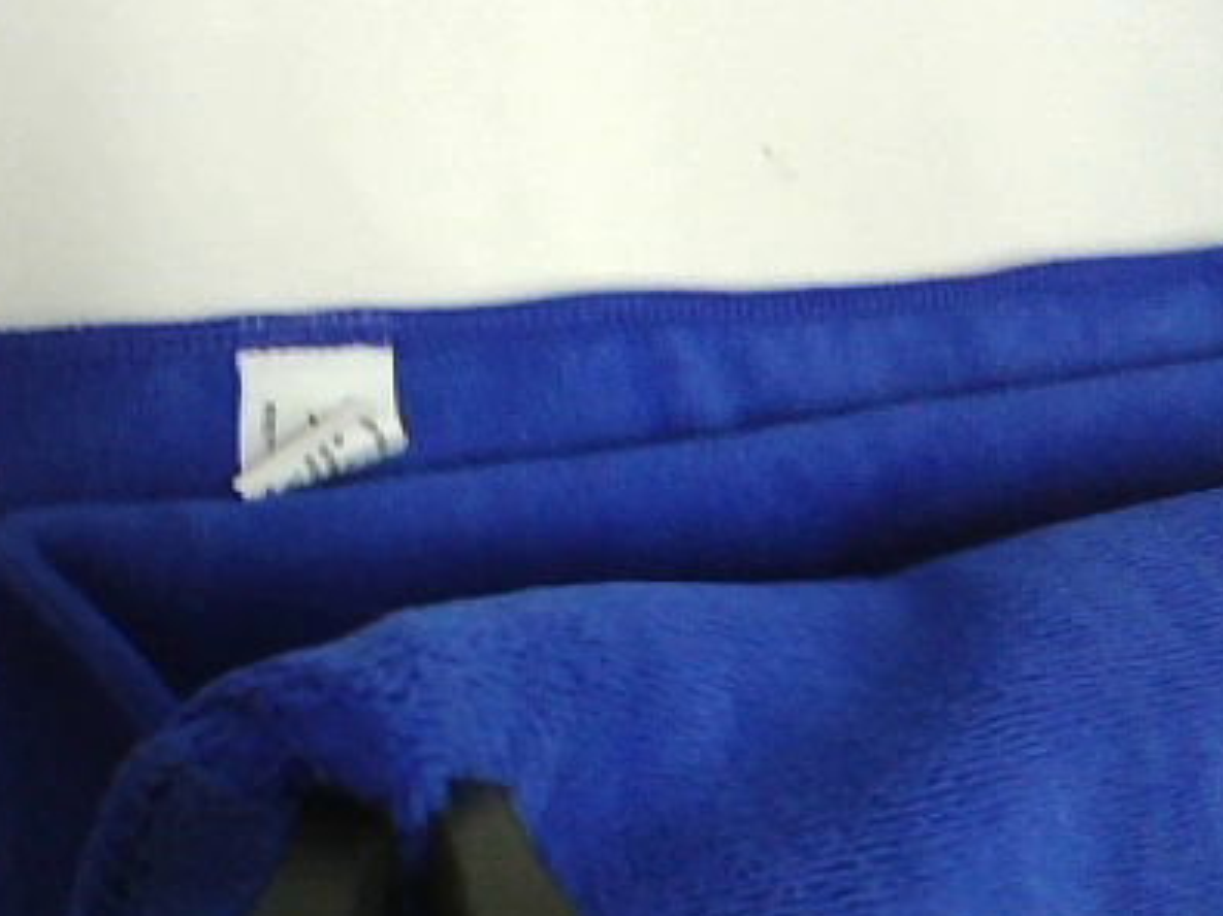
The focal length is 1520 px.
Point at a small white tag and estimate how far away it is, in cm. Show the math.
Pixel: (317, 406)
Endpoints: (239, 422), (400, 422)
Span in pixels = 400 - 239 = 161 px
Actual span ~ 2.5 cm
Distance = focal length * actual span / span in pixels = 1520 * 2.5 / 161 = 23.6 cm
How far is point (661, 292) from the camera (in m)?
0.256
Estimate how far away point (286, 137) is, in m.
0.236
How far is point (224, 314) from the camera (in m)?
0.227
